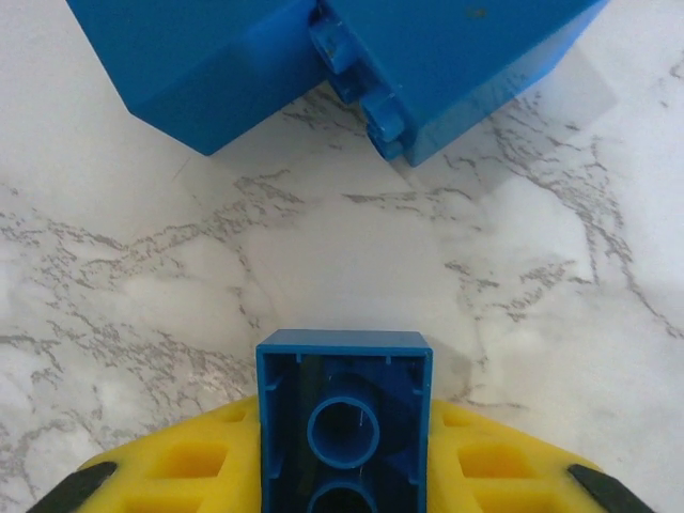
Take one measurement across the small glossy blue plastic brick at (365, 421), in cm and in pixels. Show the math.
Actual size: about 3.1 cm
Opposite edges: (261, 421), (428, 421)
Apparent size = 428 - 261 = 167 px
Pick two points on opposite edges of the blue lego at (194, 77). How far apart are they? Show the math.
Actual size: about 4.5 cm
Opposite edges: (110, 77), (323, 77)
Apparent size = 323 - 110 = 213 px
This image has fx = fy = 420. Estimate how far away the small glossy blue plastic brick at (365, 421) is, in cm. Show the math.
Depth = focal length * actual size / apparent size = 420 * 3.1 / 167 = 7.8 cm
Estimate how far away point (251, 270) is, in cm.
10.3
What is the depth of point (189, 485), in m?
0.058
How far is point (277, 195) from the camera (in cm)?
10.2
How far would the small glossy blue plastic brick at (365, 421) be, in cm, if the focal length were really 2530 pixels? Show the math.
Depth = focal length * actual size / apparent size = 2530 * 3.1 / 167 = 47.0 cm
